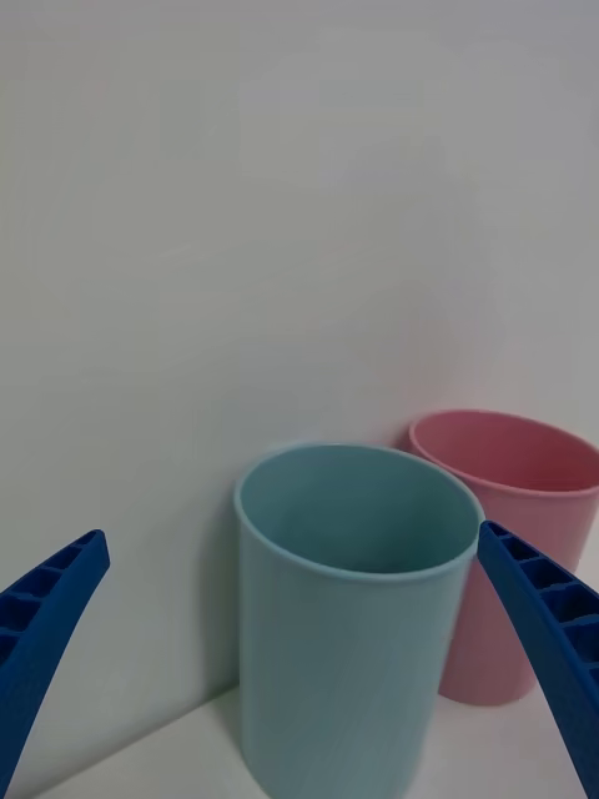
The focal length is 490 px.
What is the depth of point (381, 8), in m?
0.328
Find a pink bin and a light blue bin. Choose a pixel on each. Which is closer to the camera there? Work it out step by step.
Pink bin: pixel (523, 501), depth ≈ 35.1 cm
Light blue bin: pixel (336, 674), depth ≈ 29.2 cm
Compare the depths: 29.2 < 35.1
Answer: light blue bin
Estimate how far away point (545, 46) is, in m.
0.422
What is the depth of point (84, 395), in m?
0.295
